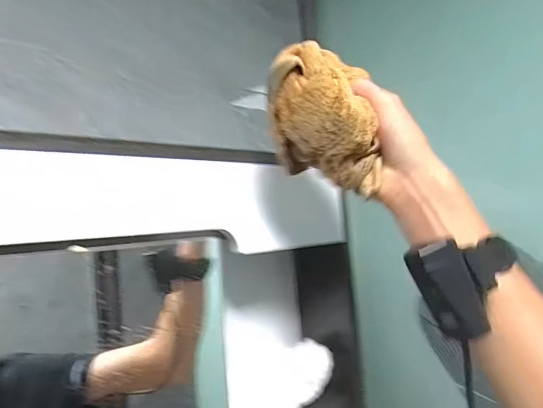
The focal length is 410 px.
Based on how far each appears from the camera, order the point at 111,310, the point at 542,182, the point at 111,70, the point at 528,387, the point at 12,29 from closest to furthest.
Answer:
the point at 528,387, the point at 12,29, the point at 111,70, the point at 542,182, the point at 111,310

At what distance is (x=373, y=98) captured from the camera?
1.167ft

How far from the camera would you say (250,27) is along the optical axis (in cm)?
68.9

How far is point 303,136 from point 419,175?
0.351ft

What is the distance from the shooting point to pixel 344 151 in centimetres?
36.0

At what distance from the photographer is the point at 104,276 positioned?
5.385 ft

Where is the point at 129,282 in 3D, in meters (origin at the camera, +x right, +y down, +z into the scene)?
(-0.588, 0.324, 1.694)

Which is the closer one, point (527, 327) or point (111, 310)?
point (527, 327)

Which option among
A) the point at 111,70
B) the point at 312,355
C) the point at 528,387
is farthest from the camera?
the point at 312,355

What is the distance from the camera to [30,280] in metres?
1.480

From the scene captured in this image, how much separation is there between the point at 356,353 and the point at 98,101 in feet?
1.564

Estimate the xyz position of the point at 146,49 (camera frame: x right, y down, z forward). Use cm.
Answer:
(-16.8, -20.7, 54.9)

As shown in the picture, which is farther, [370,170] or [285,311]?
[285,311]

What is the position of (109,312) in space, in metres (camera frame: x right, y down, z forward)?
(-0.657, 0.441, 1.657)

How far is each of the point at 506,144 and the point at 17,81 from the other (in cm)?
131.6

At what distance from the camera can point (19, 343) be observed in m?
1.469

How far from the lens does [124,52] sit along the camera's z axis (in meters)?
0.527

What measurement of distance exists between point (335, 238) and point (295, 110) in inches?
9.30

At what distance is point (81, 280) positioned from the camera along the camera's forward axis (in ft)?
5.226

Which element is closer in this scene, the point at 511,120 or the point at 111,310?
the point at 511,120

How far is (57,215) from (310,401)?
438 mm

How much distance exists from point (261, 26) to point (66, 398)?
2.305 feet

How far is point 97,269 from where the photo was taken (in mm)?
1624
